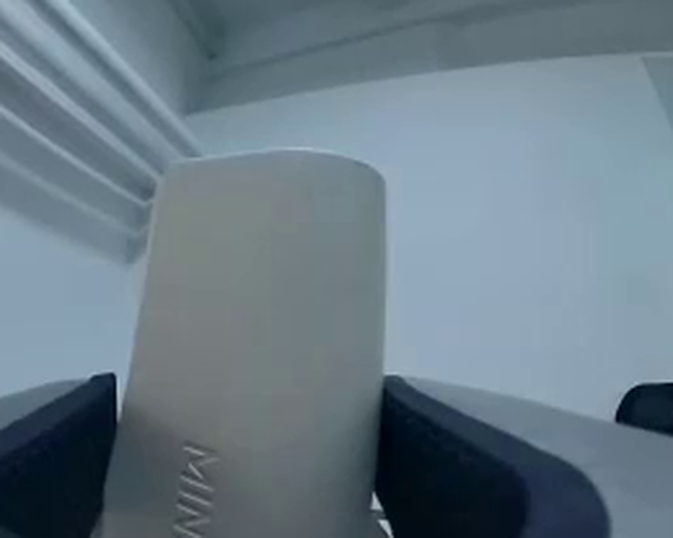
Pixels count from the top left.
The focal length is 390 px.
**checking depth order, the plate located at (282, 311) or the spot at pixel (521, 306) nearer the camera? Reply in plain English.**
There isn't a plate in this view.

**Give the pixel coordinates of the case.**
(244, 479)

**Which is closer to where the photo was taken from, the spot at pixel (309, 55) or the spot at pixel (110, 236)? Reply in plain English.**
That would be the spot at pixel (110, 236).

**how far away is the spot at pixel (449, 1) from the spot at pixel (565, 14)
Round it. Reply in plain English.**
Close to 0.7 metres.

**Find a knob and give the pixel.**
I can't tell, because I don't see any knob.

